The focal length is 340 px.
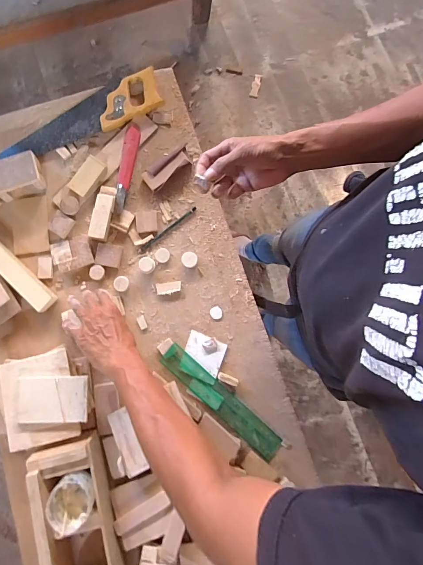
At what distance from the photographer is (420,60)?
1461 millimetres

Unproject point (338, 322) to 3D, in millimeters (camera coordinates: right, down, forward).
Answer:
(137, 40, 416)

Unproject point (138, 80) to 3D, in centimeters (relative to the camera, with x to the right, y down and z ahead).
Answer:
(-15.4, -42.6, 65.1)

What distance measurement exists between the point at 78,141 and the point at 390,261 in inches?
23.63

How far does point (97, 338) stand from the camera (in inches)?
20.57

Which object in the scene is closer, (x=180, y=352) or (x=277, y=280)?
(x=180, y=352)

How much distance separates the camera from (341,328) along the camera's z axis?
1.345 ft

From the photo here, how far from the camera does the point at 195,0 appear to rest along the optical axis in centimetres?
131.1

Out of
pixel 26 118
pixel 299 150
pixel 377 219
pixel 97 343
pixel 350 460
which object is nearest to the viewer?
pixel 377 219

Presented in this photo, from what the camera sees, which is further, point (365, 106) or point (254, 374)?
point (365, 106)

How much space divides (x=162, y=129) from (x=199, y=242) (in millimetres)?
250

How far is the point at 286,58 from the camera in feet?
4.804

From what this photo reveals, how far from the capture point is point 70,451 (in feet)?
1.864

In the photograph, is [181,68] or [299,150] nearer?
[299,150]

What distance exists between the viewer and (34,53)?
134.8cm

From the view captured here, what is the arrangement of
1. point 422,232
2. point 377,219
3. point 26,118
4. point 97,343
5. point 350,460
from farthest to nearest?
point 350,460, point 26,118, point 97,343, point 377,219, point 422,232

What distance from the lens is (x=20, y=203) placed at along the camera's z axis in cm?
63.5

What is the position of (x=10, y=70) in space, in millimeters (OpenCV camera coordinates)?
(-939, -984, 1357)

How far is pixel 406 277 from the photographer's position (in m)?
0.286

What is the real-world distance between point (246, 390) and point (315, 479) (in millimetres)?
177

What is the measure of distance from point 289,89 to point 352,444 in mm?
1451

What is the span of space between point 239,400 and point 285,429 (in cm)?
9.2

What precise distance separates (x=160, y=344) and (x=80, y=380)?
5.98 inches
